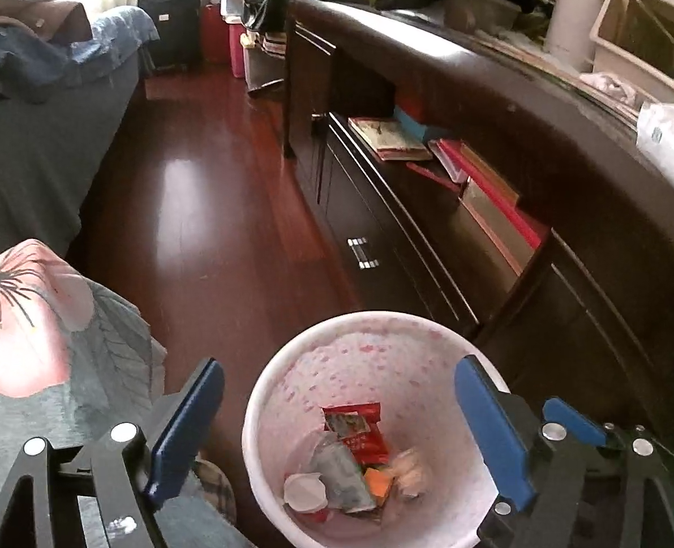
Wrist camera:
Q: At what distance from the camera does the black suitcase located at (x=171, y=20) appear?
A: 1.685 m
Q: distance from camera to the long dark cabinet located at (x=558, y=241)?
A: 0.255 m
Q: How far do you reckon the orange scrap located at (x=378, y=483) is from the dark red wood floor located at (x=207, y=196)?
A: 1.051 m
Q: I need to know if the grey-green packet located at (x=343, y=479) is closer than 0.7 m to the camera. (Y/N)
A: Y
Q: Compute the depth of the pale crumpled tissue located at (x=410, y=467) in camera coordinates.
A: 0.403 m
